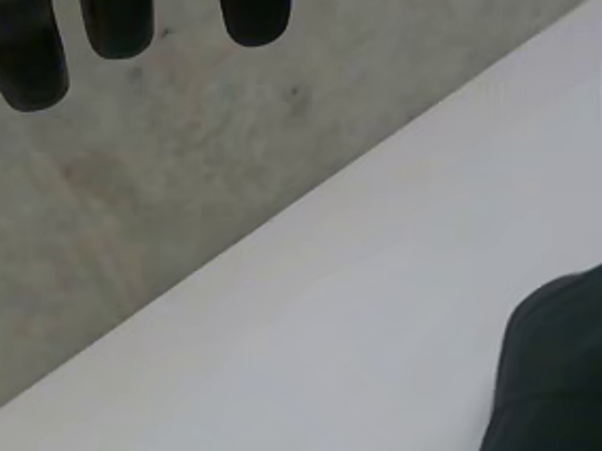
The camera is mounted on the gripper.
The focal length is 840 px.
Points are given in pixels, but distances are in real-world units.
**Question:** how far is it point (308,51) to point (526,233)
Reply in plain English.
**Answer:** Close to 0.293 meters.

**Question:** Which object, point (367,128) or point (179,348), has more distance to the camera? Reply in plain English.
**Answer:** The farther one is point (367,128).

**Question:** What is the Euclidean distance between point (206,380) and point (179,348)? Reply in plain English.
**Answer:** About 0.062 meters apart.

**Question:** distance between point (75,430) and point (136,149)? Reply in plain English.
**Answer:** They're about 0.229 meters apart.

